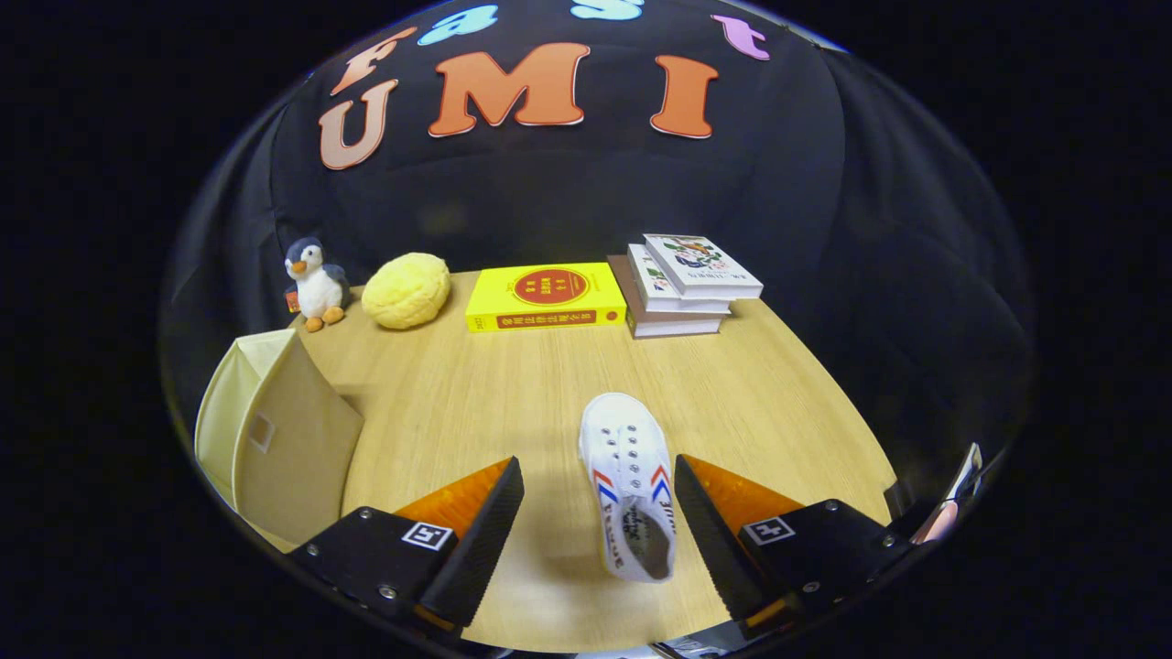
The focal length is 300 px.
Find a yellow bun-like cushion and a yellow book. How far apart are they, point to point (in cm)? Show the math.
Yellow bun-like cushion: pixel (408, 286), depth ≈ 43.8 cm
Yellow book: pixel (531, 296), depth ≈ 52.0 cm
Offset across the image ≈ 20.7 cm
Depth offset = 52.0 - 43.8 = 8.2 cm
Straight-line distance = √(offset across the image² + depth offset²) = √(20.7² + 8.2²) = 22.3 cm
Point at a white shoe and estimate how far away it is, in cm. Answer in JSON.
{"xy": [620, 436], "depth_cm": 29.5}
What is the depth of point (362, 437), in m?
0.298
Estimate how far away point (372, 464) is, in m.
0.269
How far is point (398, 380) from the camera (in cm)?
39.1
